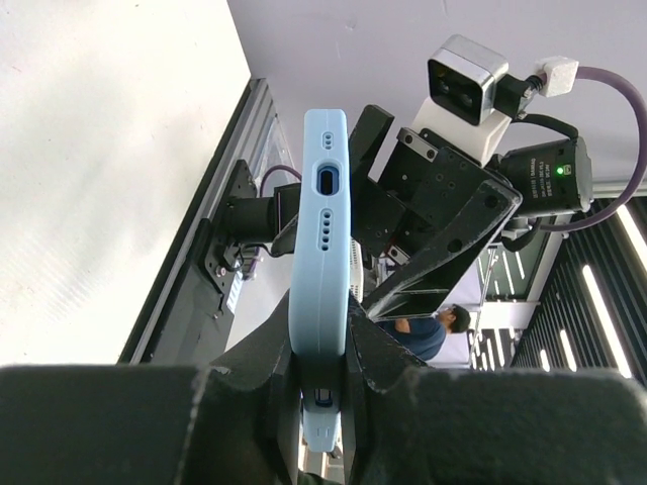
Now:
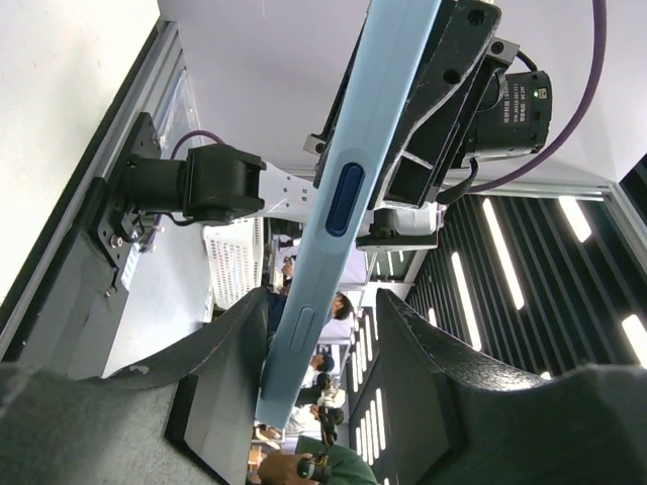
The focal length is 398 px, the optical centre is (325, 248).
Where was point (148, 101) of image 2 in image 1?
[244, 149]
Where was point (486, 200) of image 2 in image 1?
[620, 203]
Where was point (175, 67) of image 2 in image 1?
[267, 116]
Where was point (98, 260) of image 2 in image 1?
[207, 287]
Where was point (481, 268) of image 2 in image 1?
[621, 281]
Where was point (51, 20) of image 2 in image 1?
[164, 102]
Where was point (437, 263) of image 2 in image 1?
[565, 278]
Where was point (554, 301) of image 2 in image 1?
out of view
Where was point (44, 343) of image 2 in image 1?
[166, 355]
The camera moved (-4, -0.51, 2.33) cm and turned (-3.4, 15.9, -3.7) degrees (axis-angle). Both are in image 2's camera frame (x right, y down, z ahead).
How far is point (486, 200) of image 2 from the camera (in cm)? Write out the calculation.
Match in image 1: (620, 203)
Lens distortion: small
Without the rotation = (620, 203) rotated by (3.4, -15.9, 3.7) degrees = (479, 200)
Parallax in x = 479 - 486 = -7 px, too small to triangulate
Depth ≈ 399.4 cm
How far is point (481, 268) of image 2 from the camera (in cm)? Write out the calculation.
Match in image 1: (621, 281)
Lens distortion: small
Without the rotation = (621, 281) rotated by (3.4, -15.9, 3.7) degrees = (473, 267)
Parallax in x = 473 - 481 = -8 px, too small to triangulate
Depth ≈ 403.7 cm
